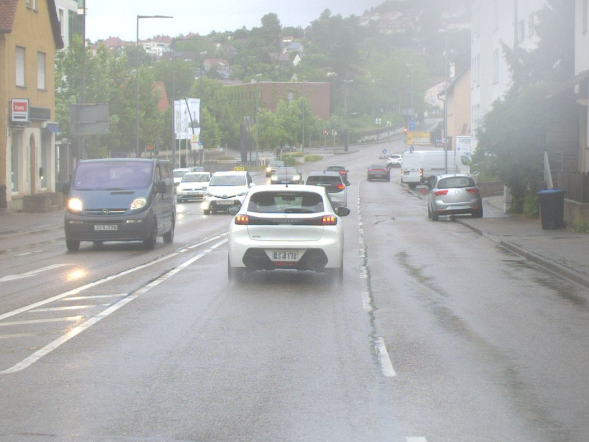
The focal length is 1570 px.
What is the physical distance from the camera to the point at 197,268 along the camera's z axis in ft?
89.2

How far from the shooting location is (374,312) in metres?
18.7

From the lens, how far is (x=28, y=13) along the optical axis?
179ft

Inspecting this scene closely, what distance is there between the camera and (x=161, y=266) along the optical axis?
2730cm

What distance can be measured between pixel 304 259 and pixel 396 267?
6.69m

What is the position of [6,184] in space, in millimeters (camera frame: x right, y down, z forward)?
(-10078, -1278, 54765)

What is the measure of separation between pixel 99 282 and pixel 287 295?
3.55m

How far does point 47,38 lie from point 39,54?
49.6 inches

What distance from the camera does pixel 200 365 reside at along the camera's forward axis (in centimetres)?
1330

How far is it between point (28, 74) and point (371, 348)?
42.6 metres

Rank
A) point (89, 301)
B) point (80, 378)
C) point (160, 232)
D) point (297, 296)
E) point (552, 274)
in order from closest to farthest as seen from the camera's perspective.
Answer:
1. point (80, 378)
2. point (89, 301)
3. point (297, 296)
4. point (552, 274)
5. point (160, 232)

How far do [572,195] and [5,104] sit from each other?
71.5 feet

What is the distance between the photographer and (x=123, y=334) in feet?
52.2

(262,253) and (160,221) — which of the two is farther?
(160,221)

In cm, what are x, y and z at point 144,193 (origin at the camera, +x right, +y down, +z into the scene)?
(-318, -58, 3323)

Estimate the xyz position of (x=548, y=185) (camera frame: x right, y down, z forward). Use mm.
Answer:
(8299, -1149, 51303)

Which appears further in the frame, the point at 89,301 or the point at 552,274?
the point at 552,274

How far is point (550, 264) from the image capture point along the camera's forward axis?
29068 millimetres

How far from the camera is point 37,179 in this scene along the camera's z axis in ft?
189

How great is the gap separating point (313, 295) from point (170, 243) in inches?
457

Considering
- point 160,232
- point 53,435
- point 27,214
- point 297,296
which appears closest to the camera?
point 53,435

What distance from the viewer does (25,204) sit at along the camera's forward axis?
181 ft
